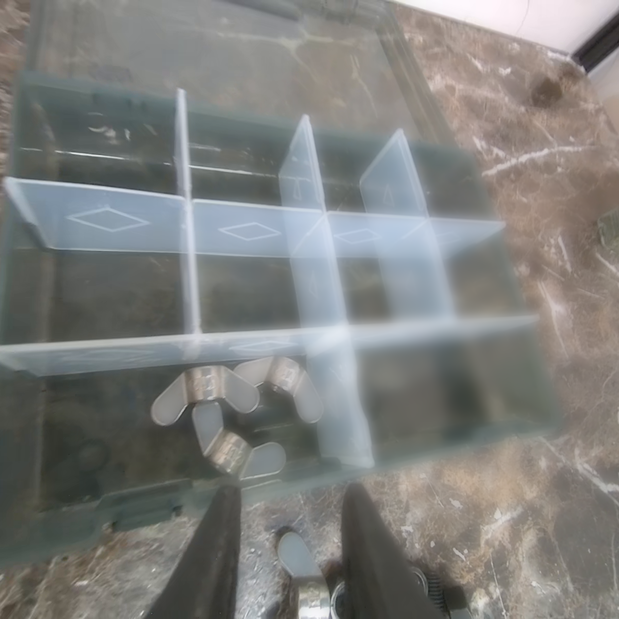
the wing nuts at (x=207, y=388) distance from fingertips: 9.8 cm.
